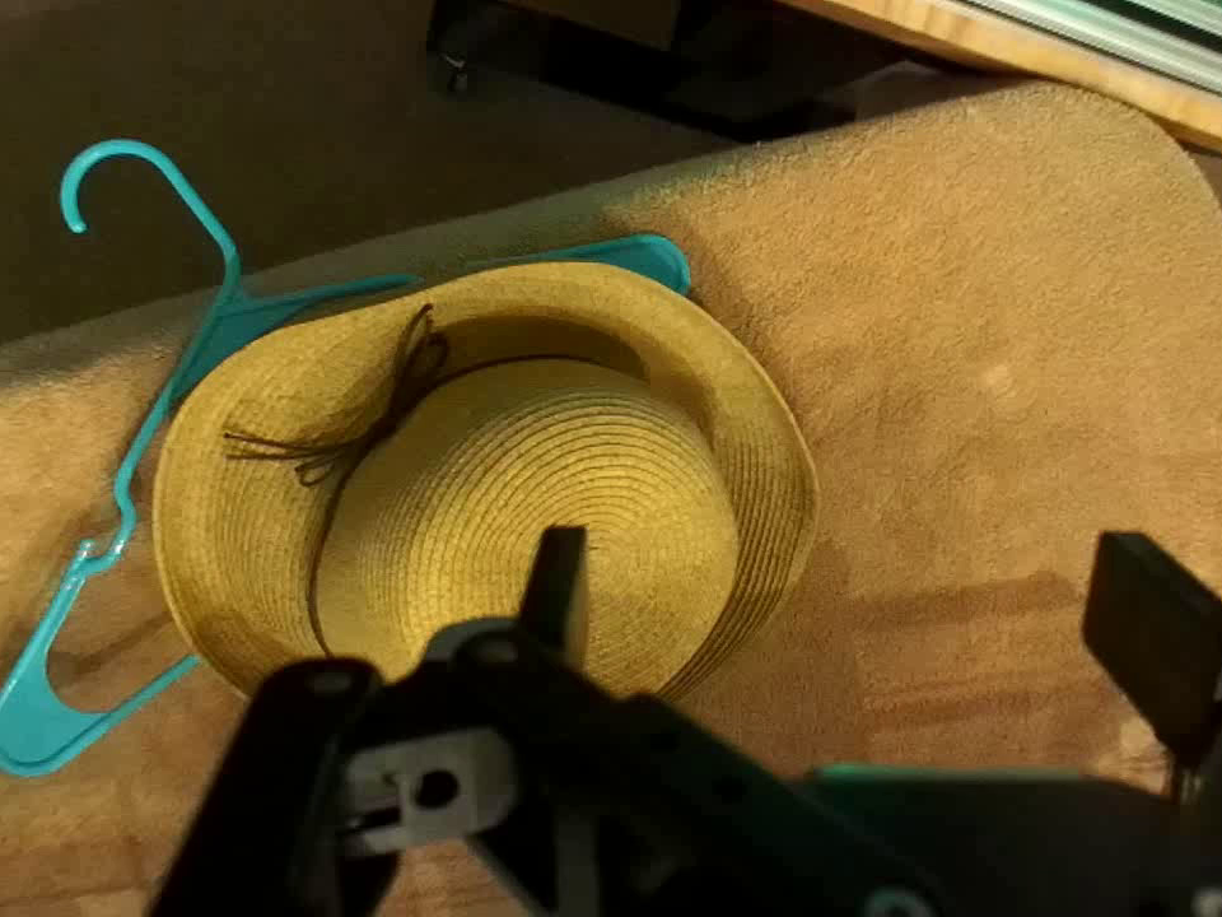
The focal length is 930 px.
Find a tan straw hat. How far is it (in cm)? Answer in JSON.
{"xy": [489, 409], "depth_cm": 39.0}
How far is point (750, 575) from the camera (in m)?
0.533
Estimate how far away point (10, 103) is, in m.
1.114
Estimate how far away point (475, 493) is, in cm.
37.3
